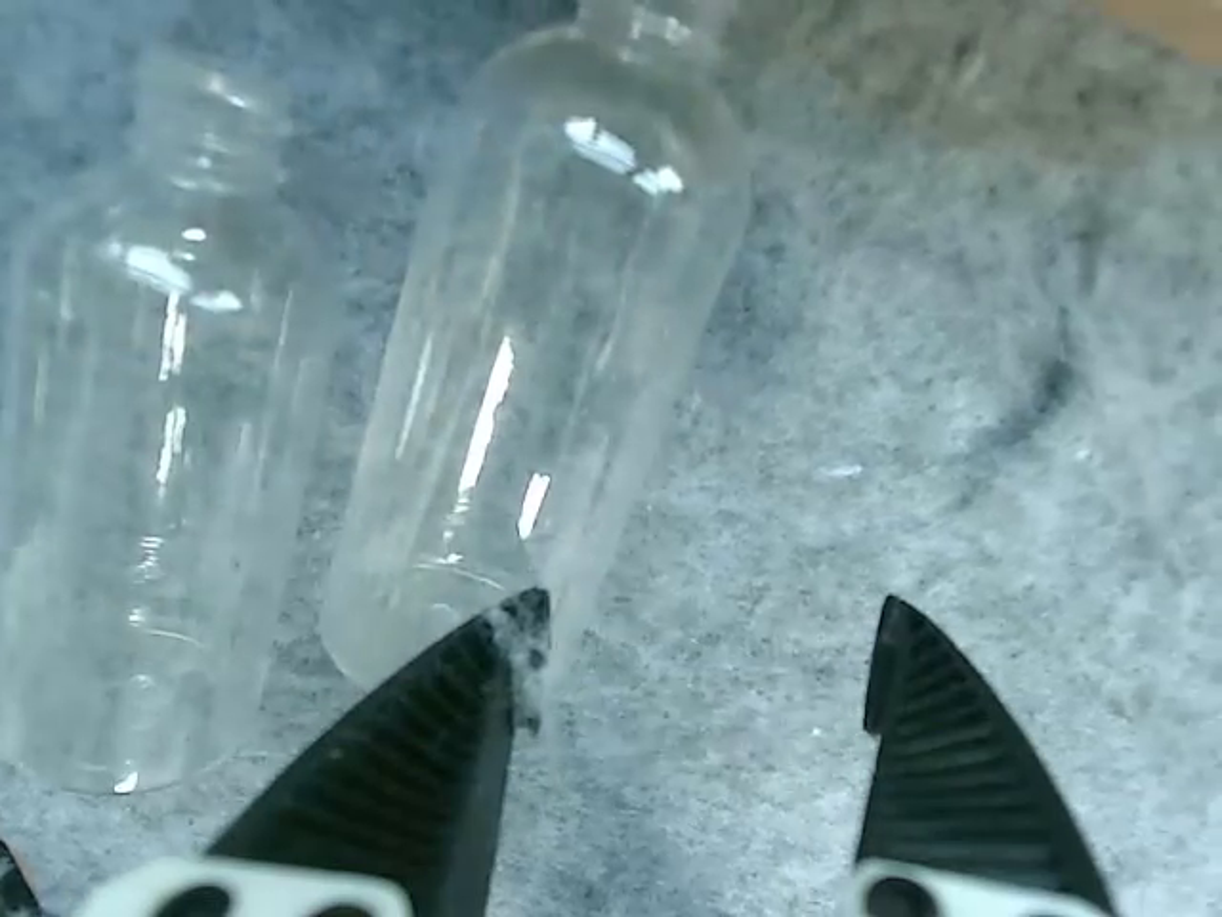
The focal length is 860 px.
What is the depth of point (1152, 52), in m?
0.13
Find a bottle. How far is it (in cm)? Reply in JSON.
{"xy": [556, 325], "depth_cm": 14.5}
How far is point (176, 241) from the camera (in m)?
0.14
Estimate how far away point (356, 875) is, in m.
0.08
